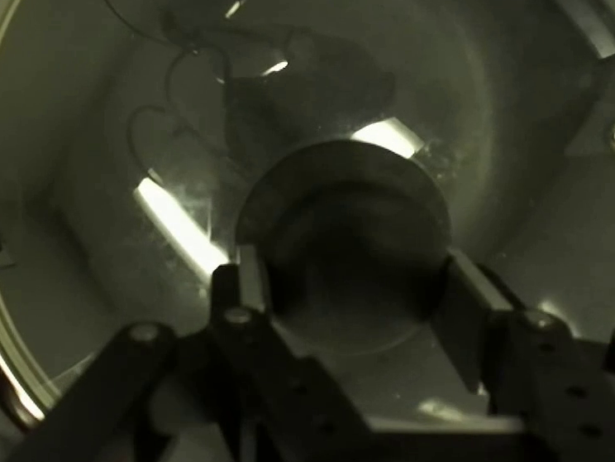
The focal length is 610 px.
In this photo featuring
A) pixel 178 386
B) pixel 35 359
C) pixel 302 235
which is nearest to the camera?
pixel 178 386

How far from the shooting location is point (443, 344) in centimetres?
16.4

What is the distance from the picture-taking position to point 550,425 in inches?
3.73

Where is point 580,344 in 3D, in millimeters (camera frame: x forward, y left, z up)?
(134, -56, -24)

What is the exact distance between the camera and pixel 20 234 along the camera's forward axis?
8.03 inches

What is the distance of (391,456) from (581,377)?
4.2 centimetres

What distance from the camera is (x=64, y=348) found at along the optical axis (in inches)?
8.33

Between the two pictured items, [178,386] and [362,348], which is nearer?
[178,386]

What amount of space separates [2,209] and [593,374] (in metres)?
0.180

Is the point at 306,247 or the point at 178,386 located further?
the point at 306,247

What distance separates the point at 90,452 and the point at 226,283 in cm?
6.6

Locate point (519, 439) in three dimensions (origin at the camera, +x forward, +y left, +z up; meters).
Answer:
(0.101, -0.033, -0.033)

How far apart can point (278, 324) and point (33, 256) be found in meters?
0.104

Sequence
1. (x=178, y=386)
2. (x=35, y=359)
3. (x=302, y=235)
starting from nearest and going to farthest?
(x=178, y=386) < (x=302, y=235) < (x=35, y=359)

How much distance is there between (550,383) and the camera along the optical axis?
0.104 metres

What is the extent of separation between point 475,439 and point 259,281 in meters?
0.062

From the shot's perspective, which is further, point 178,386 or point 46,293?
point 46,293

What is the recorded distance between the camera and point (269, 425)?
0.096m

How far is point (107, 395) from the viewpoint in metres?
0.098

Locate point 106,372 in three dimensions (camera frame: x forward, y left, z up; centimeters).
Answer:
(10.4, 3.5, -2.5)

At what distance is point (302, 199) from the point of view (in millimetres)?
157

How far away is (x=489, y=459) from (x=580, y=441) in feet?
0.042

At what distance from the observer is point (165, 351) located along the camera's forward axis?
0.364 ft
